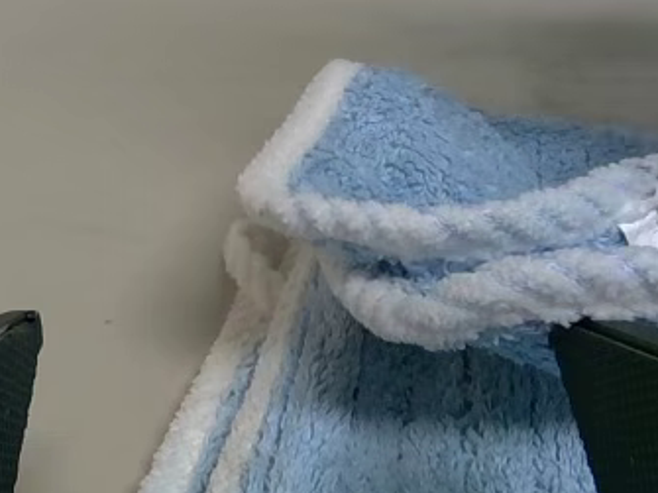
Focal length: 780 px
Work out how far point (128, 484) is from the camera's viewpoint.
(A) 13.0cm
(B) 27.8cm
Answer: A
What's the depth to point (480, 301)?
(A) 4.2cm
(B) 11.1cm
(C) 6.8cm
Answer: B
If I'm looking through this camera, how far away is point (417, 492)?
(A) 6.2cm
(B) 25.1cm
(C) 3.1cm
(D) 12.5cm
Answer: D
Please report the distance between the lens and point (95, 285).
(A) 63.8cm
(B) 34.1cm
(C) 18.2cm
Answer: C
how far away is point (655, 275) from the camera in this shot
(A) 15.5cm
(B) 10.4cm
(C) 7.0cm
Answer: B
From the camera, how far is point (413, 260)?
(A) 5.7cm
(B) 11.8cm
(C) 8.2cm
(D) 17.1cm
Answer: B
